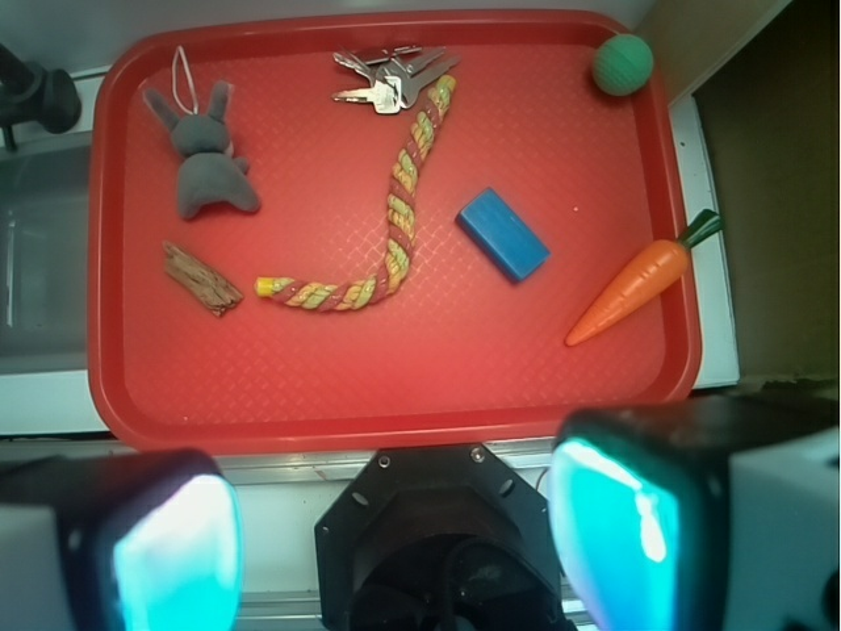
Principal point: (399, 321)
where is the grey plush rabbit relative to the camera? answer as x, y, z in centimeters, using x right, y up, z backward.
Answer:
-13.6, 11.3, -30.7
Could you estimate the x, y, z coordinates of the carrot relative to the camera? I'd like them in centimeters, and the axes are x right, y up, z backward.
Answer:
16.8, 2.3, -30.6
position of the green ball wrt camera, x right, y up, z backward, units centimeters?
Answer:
16.5, 19.2, -30.6
